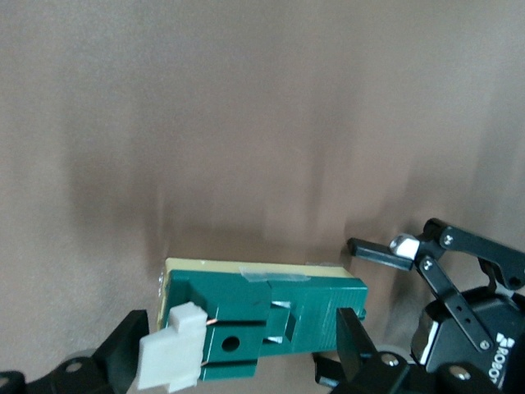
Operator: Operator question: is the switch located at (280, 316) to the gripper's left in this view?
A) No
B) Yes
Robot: A) No
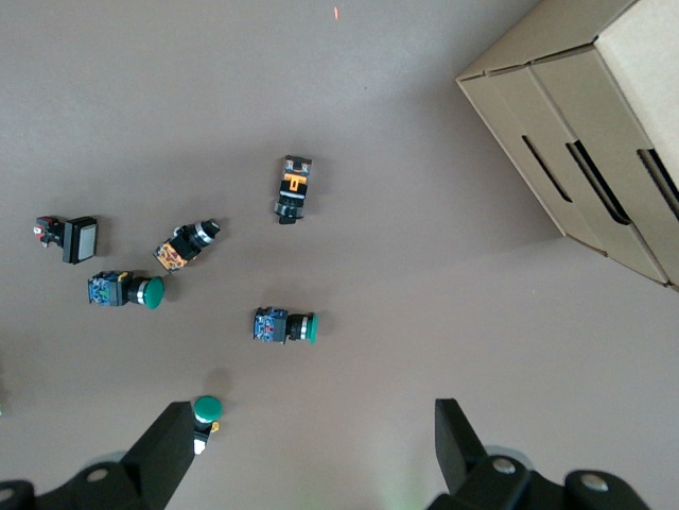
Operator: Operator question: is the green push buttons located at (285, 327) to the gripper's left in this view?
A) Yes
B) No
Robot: A) Yes
